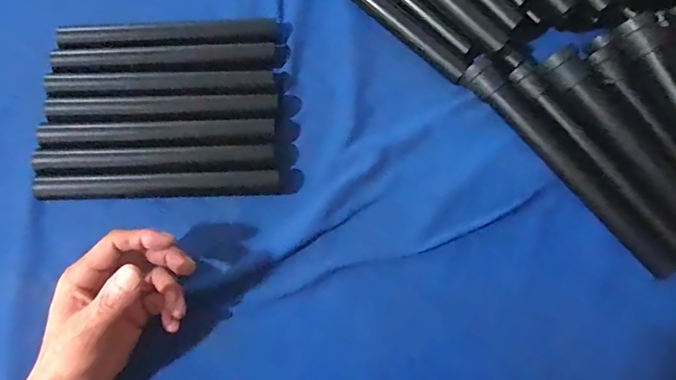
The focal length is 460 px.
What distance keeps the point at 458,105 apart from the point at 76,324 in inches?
15.02

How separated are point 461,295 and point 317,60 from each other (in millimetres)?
270

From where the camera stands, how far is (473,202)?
1.467 feet

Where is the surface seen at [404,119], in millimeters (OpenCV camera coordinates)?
(64, -70, 457)

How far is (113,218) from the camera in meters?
0.41

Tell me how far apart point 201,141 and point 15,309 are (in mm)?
217

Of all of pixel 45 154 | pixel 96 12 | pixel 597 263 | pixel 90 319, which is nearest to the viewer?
pixel 90 319

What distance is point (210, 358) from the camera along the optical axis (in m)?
0.40

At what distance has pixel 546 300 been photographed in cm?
45.9

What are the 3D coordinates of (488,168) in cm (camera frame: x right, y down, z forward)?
(14.1, -2.2, 45.4)

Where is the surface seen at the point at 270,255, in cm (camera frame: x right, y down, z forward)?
(-6.3, 5.9, 41.5)

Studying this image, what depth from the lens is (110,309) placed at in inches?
12.01

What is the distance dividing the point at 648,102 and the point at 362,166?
0.868ft

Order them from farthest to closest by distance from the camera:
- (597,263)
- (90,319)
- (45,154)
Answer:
(597,263) > (45,154) > (90,319)

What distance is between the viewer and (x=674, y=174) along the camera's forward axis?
0.43 meters

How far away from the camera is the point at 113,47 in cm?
43.2

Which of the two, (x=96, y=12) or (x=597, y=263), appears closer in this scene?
(x=597, y=263)

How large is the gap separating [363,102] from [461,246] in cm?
16.6

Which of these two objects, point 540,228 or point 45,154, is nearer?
point 45,154

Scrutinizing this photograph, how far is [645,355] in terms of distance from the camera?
1.433 feet

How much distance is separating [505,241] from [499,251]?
1.1cm

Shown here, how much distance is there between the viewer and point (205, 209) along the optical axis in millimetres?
425
